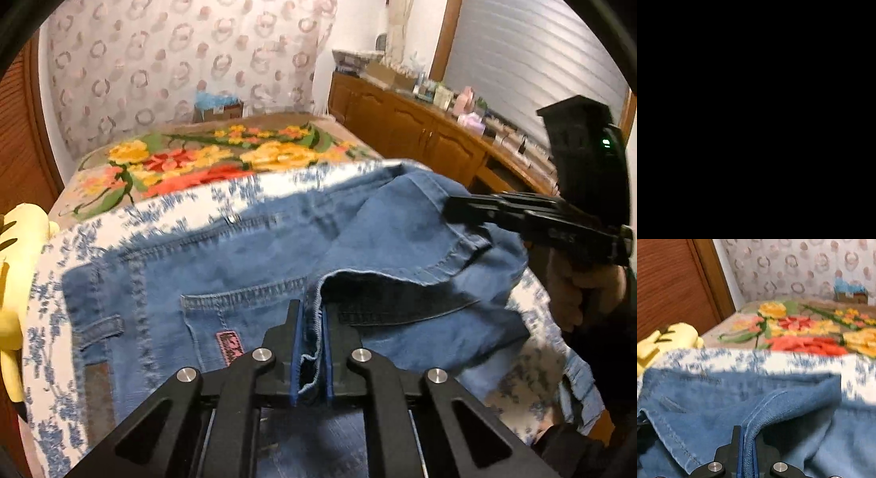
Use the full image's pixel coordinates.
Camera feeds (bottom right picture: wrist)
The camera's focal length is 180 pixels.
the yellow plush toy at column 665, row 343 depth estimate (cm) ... 79
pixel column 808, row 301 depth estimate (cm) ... 134
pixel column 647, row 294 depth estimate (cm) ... 86
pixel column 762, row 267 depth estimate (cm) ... 191
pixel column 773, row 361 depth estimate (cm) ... 37
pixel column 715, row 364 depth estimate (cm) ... 42
